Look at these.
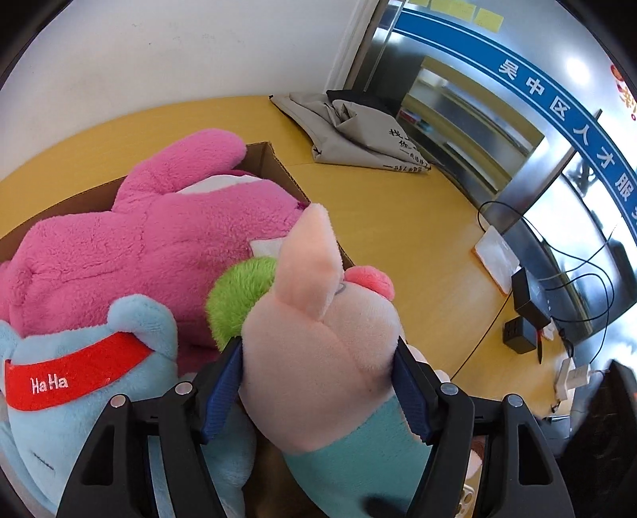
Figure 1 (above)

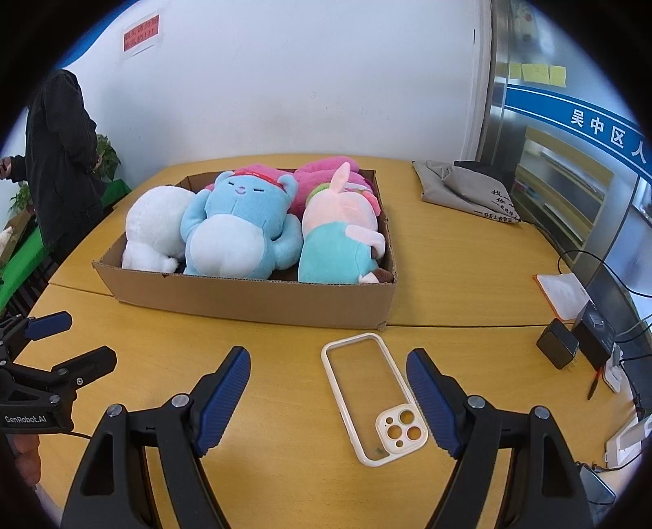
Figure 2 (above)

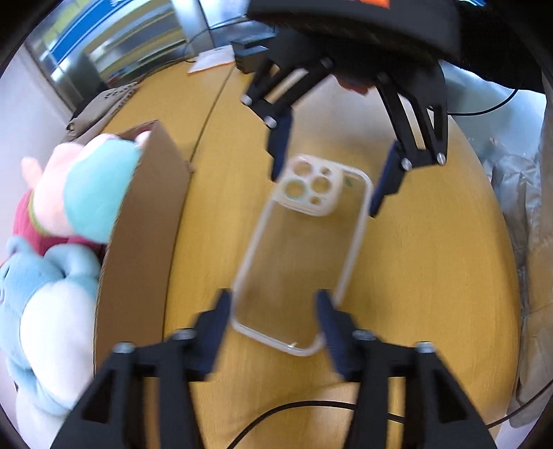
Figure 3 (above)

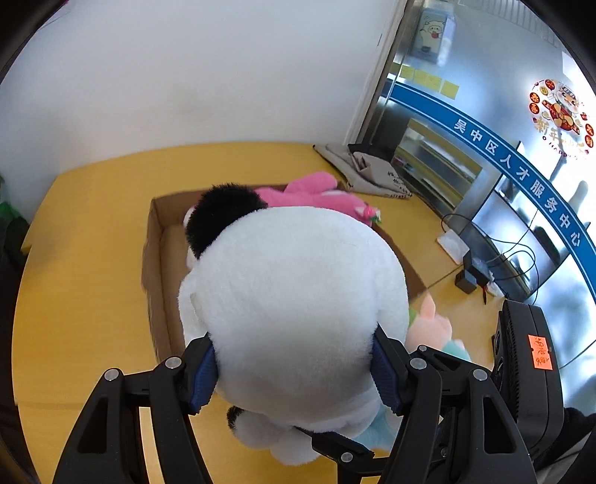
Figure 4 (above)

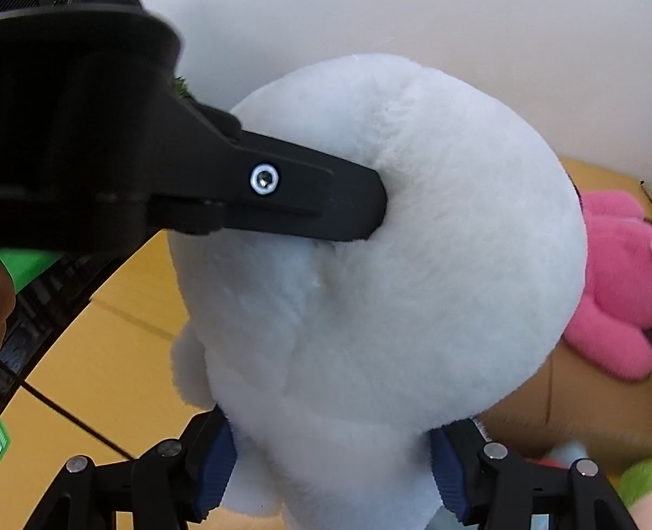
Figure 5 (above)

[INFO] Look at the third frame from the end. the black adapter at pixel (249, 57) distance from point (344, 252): 0.359 m.
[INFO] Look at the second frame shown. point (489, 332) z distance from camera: 0.299 m.
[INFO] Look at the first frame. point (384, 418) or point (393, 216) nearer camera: Point (384, 418).
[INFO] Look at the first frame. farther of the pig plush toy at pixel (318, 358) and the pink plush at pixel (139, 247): The pink plush.
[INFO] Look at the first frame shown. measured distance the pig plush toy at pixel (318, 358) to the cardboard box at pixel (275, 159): 0.215 m.
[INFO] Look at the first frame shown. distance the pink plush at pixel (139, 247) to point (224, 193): 0.063 m.
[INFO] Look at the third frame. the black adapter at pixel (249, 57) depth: 0.271 m.
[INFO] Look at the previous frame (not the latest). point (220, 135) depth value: 0.751 m.
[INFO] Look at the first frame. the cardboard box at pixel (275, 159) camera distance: 0.237 m.
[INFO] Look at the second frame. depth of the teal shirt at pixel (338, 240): 0.269 m.
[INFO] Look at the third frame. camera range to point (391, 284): 0.139 m.
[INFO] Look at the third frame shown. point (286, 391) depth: 0.121 m.
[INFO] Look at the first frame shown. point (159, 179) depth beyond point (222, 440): 0.043 m.
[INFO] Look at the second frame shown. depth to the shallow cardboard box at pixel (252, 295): 0.265 m.
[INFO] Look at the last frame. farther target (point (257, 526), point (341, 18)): Point (341, 18).
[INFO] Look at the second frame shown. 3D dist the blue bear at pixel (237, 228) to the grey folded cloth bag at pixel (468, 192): 0.599 m.
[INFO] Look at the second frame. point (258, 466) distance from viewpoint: 0.182 m.
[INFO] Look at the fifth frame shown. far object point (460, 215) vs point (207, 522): Point (207, 522).
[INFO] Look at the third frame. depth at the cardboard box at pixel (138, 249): 0.126 m.
